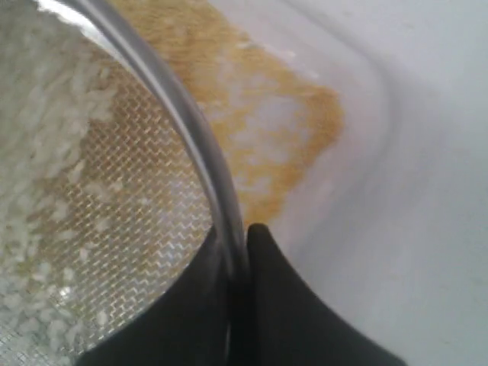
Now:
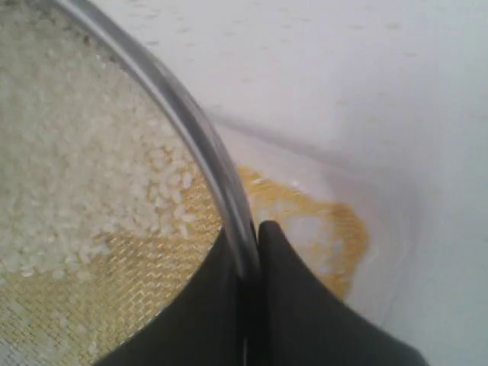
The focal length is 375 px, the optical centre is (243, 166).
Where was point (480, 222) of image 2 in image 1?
[471, 123]
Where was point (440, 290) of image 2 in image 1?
[416, 193]
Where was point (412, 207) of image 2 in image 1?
[402, 103]
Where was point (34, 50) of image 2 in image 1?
out of view
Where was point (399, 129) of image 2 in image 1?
[403, 11]
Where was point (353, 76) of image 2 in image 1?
out of view
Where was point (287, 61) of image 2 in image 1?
out of view
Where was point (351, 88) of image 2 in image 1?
out of view
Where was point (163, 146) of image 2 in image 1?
out of view
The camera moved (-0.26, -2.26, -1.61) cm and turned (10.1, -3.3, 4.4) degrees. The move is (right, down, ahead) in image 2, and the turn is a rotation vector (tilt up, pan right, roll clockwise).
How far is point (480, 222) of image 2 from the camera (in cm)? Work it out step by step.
Match in image 1: (471, 123)
Lens distortion: small
With the camera's turn undone = (471, 123) rotated by (-10.1, 3.3, -4.4) degrees = (498, 170)
Parallax in y = 170 - 222 = -52 px
Pixels from centre = 170 - 166 = 4 px
Depth = (focal length · move down - pixels from centre · move ahead) / parallax = (375 · (-2.26) - 4 · (-1.61)) / (-52) = (-847.5 - (-6.44)) / (-52) = -841.06 / (-52) = 16.2 cm
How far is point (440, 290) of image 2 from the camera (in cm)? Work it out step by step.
Match in image 1: (416, 193)
Lens distortion: small
With the camera's turn undone = (416, 193) rotated by (-10.1, 3.3, -4.4) degrees = (452, 248)
Parallax in y = 248 - 290 = -42 px
Pixels from centre = 248 - 166 = 82 px
Depth = (focal length · move down - pixels from centre · move ahead) / parallax = (375 · (-2.26) - 82 · (-1.61)) / (-42) = (-847.5 - (-132.02)) / (-42) = -715.48 / (-42) = 17.0 cm
